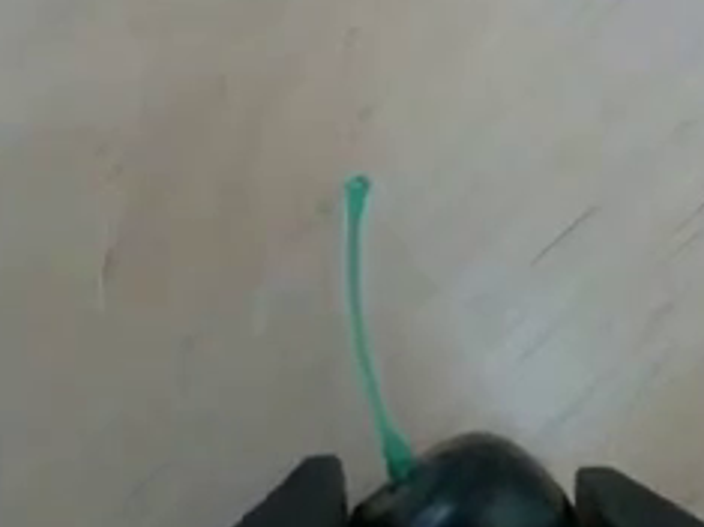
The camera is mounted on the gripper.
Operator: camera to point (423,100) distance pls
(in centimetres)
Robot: 12.0
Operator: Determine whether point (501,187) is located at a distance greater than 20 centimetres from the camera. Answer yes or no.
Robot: No.
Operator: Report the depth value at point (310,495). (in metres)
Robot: 0.095
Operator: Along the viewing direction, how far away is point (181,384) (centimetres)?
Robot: 11.3
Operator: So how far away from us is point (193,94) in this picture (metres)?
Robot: 0.116
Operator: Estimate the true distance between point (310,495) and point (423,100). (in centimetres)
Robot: 5.1
